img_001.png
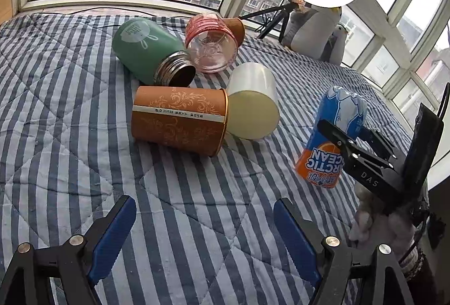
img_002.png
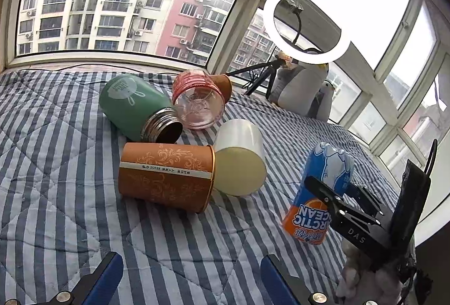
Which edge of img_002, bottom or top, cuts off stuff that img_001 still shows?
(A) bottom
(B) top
A

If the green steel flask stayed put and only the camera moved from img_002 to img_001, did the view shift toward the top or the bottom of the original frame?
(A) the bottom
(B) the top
A

